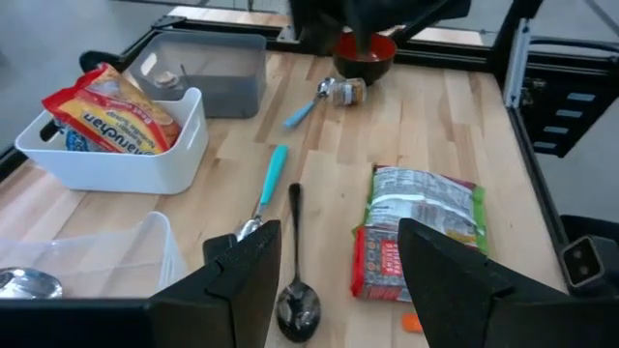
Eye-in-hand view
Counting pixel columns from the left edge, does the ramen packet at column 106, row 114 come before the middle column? yes
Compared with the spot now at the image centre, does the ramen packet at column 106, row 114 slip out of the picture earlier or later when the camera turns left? later
